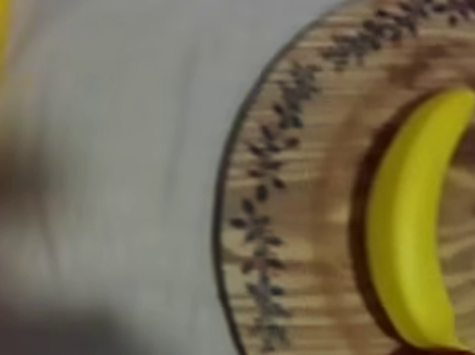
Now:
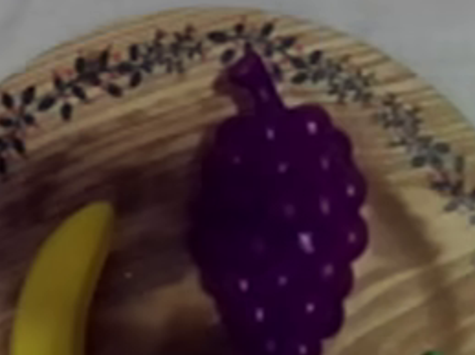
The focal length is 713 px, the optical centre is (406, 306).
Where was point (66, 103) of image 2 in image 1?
[453, 15]
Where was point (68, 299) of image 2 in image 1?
[440, 143]
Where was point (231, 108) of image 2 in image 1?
out of view
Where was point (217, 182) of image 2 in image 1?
out of view
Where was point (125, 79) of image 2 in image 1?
out of view
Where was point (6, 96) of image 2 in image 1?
out of view
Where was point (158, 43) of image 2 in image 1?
out of view
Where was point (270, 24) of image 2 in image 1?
out of view
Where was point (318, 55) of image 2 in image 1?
out of view
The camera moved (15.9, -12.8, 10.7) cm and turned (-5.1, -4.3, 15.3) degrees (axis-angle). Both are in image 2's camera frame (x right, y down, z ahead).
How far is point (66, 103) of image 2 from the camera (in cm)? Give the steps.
Match in image 1: (453, 15)
Lens distortion: too large to triangulate
Estimated depth ≈ 28.7 cm
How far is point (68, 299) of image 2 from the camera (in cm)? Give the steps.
Match in image 1: (440, 143)
Lens distortion: too large to triangulate
Estimated depth ≈ 27.3 cm
